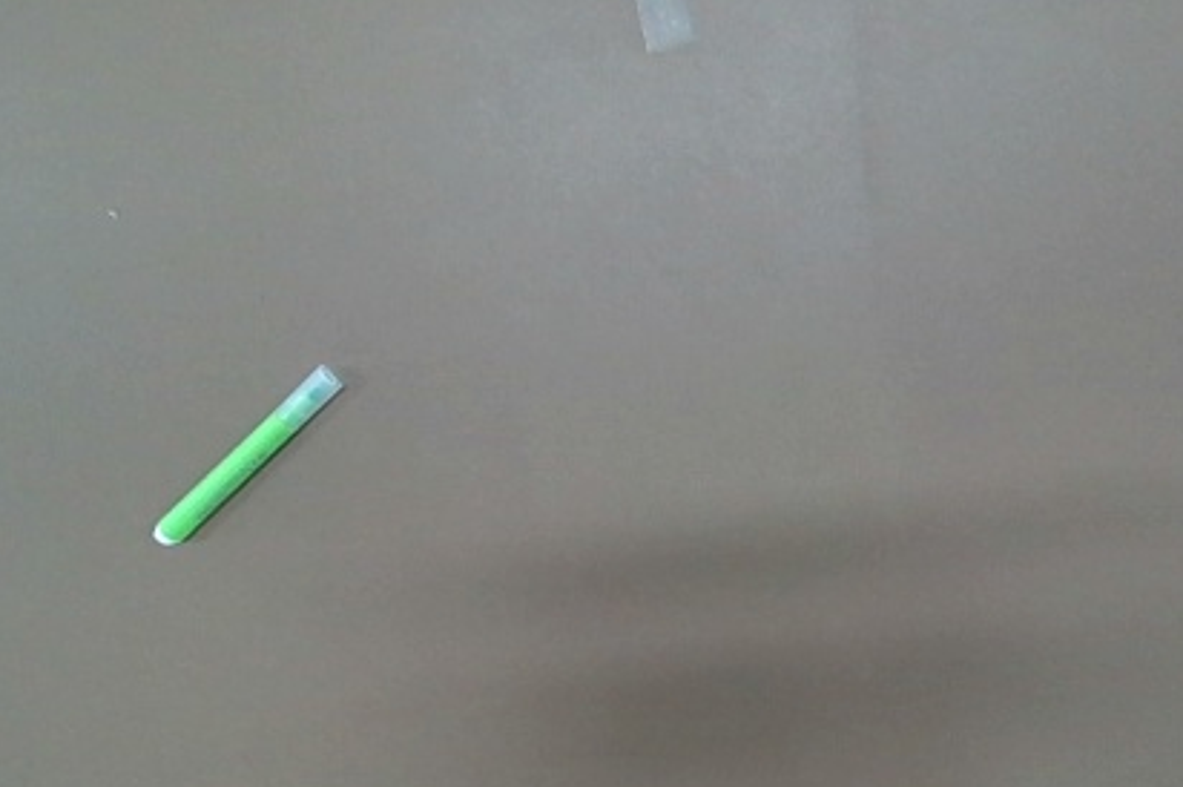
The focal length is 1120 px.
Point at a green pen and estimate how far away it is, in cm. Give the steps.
Pixel: (320, 389)
Edges: (160, 541), (334, 374)
Span in pixels = √((334 - 160)² + (541 - 374)²) = 241 px
Physical span ≈ 13.2 cm
Depth = focal length · physical span / span in pixels = 1120 · 13.2 / 241 = 61.3 cm
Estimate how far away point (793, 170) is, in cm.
55.5
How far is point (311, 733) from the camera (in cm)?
61.3
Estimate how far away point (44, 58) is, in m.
0.562
